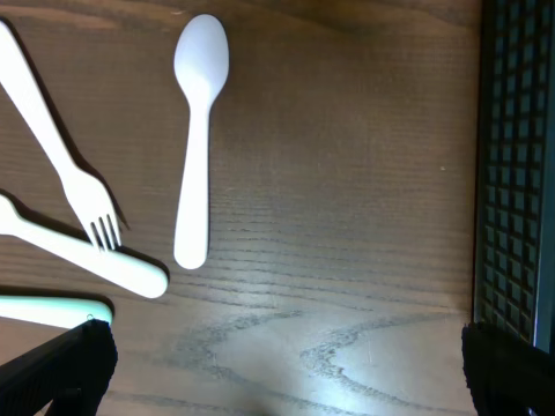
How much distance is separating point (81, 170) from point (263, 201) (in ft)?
0.388

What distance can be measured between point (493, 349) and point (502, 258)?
155 millimetres

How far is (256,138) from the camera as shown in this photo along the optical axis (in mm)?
242

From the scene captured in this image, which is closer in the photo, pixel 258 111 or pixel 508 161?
pixel 508 161

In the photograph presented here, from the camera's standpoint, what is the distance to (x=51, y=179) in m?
0.249

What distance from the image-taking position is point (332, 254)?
25.1 cm

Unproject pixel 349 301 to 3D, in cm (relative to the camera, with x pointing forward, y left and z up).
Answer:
(25.5, -4.9, -6.3)

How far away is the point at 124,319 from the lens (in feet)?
0.858

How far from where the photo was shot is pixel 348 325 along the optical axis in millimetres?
258

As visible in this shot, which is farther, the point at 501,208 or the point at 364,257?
the point at 364,257

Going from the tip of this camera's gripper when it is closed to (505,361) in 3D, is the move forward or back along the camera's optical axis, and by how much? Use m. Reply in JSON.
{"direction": "back", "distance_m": 0.020}

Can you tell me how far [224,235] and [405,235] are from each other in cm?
12.0

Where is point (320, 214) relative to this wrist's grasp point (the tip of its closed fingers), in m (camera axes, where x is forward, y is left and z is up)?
(0.152, -0.028, 0.030)

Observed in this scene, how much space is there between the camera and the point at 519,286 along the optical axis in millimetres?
193

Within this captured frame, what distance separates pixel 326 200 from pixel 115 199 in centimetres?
14.0

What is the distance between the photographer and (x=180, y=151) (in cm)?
24.4

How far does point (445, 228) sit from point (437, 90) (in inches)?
3.50

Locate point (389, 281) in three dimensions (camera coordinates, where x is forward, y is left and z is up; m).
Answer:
(0.253, -0.076, -0.050)

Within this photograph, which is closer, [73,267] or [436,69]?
[436,69]

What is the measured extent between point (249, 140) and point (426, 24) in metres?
0.131

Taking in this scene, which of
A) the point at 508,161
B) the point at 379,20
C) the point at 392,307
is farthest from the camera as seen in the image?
the point at 392,307

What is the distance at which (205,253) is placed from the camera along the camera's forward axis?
0.823 ft

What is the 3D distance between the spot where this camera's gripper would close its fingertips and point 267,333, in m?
0.174

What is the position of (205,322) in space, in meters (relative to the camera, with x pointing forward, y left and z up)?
(0.260, 0.050, -0.080)

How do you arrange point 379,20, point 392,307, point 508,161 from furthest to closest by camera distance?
1. point 392,307
2. point 379,20
3. point 508,161

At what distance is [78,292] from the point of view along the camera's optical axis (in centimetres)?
25.9

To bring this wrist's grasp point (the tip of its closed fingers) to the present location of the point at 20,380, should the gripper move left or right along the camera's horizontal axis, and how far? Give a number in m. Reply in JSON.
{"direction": "left", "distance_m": 0.046}
